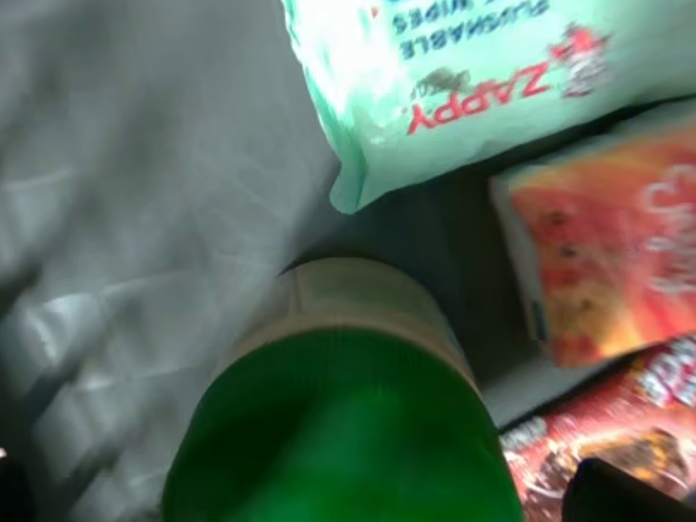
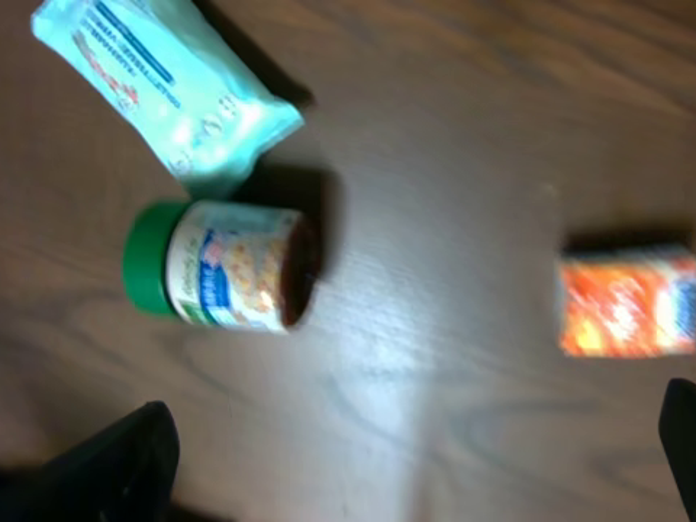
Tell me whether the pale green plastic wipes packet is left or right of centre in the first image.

right

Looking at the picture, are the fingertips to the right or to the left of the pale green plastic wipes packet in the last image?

right

